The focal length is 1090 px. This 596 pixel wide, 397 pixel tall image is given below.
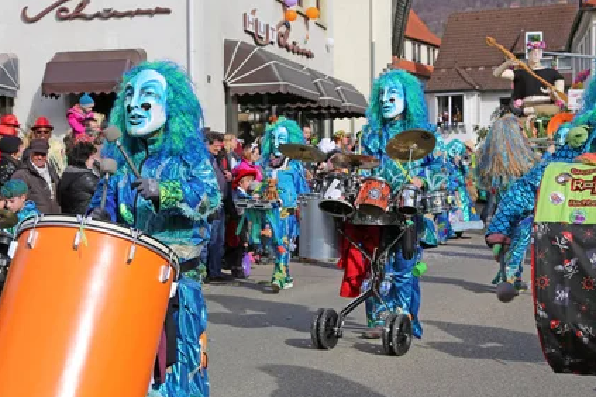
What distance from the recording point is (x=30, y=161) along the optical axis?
9.71 meters

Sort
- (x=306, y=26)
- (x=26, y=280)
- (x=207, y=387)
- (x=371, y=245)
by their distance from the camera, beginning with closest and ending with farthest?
(x=26, y=280) < (x=207, y=387) < (x=371, y=245) < (x=306, y=26)

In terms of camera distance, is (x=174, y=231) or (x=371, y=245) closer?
(x=174, y=231)

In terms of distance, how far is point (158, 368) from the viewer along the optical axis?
5.01 meters

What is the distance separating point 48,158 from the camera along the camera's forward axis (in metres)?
11.2

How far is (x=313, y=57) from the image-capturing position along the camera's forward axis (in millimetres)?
25812

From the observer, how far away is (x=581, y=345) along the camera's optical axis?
13.4ft

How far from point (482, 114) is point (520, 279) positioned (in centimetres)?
5777

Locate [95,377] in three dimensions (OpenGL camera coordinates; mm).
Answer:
(-818, -724, -4383)

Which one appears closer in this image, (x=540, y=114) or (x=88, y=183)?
(x=88, y=183)

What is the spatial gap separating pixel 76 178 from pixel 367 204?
315 cm

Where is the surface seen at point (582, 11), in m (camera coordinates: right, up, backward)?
(14.51, 9.52, -55.77)

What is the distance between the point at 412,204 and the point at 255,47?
41.7ft

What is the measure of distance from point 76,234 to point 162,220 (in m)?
1.05

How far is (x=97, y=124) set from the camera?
39.1 feet

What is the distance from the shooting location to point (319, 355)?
8072mm

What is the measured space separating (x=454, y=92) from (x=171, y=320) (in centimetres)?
6473

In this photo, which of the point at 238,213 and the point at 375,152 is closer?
the point at 375,152

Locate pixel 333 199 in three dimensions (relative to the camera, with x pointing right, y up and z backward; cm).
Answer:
(26, -1, -798)

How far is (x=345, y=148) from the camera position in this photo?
17.9 m

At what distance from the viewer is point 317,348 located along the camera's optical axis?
828cm

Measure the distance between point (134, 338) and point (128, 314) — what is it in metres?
0.11

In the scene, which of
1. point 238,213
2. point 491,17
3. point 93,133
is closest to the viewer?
point 93,133
